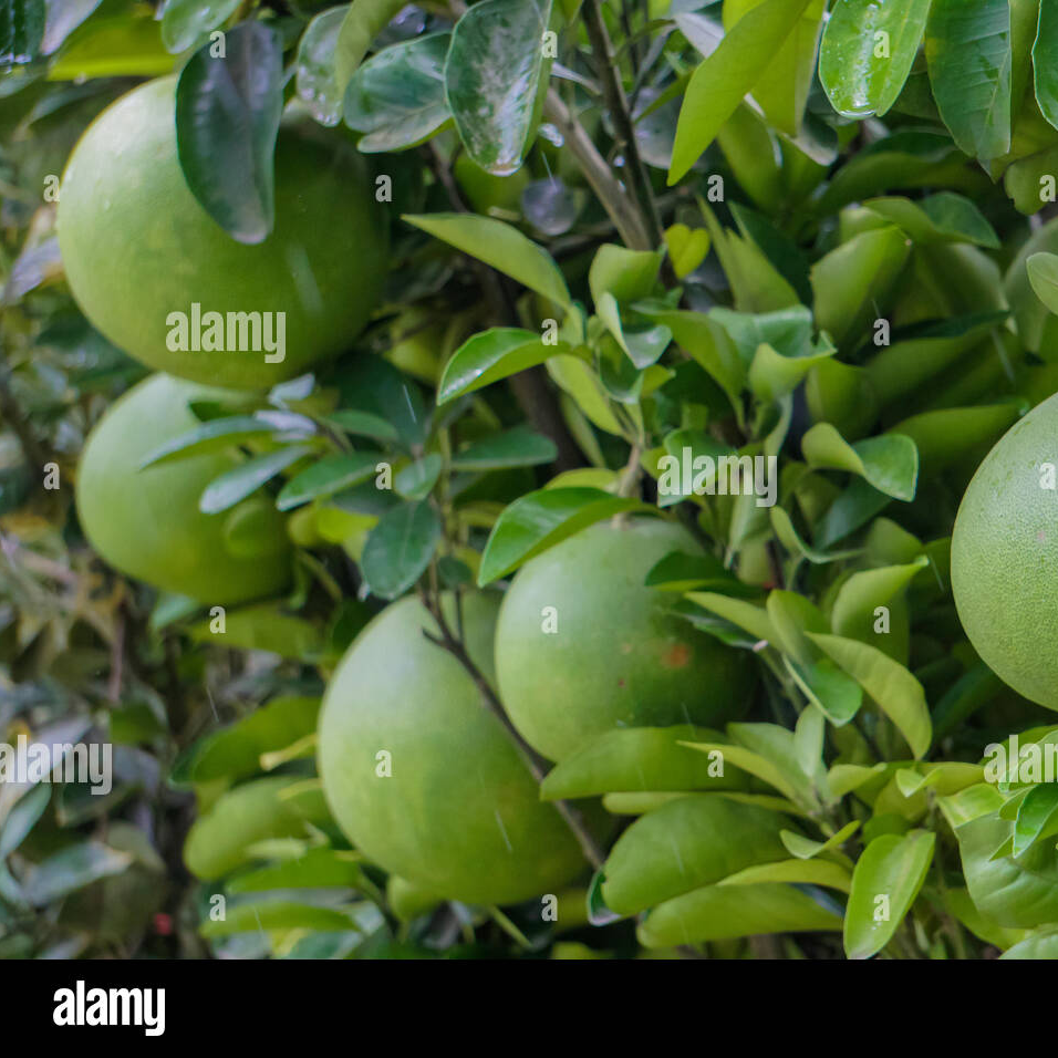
gripper aperture needed for the green leaf seen at column 234, row 130?
42 mm
Find the depth of the green leaf seen at column 234, row 130.
879 mm
Which is bigger, the fruit stem seen at column 501, row 717 or the green leaf seen at column 234, row 130?
the fruit stem
Say the depth of the fruit stem seen at column 501, row 717.
924 mm
